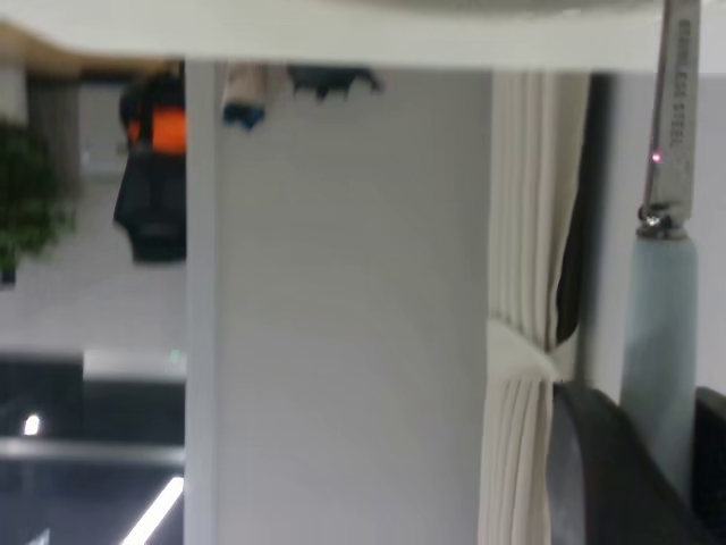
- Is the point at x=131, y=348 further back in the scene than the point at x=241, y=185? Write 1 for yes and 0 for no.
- 1
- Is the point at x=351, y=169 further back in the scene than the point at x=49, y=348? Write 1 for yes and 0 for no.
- 0
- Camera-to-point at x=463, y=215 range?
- About 152 cm.
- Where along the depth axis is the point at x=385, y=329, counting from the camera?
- About 158 cm.
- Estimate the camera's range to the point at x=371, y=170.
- About 154 cm.
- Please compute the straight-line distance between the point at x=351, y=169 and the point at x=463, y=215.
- About 27 cm.
